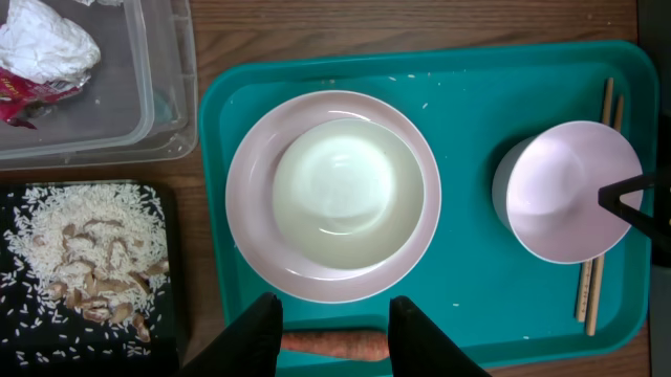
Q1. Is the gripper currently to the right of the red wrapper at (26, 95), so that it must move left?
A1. Yes

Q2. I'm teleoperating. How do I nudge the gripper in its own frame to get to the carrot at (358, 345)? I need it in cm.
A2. Move 2.0cm right, 19.5cm down and 14.8cm forward.

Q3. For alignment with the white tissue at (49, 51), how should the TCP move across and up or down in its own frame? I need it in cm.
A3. Move 21.4cm left and 5.4cm up.

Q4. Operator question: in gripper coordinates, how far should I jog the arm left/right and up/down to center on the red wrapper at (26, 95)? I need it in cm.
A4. Shift 23.0cm left and 2.4cm up.

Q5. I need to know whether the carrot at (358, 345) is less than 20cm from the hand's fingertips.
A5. No

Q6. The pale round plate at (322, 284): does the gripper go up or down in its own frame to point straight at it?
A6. Move down.

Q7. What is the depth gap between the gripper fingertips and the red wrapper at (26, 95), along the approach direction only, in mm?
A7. The red wrapper at (26, 95) is 184mm ahead.

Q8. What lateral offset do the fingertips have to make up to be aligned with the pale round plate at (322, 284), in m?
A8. Something like 0.013m left.

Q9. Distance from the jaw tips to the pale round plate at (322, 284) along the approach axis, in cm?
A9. Something like 17.2cm.

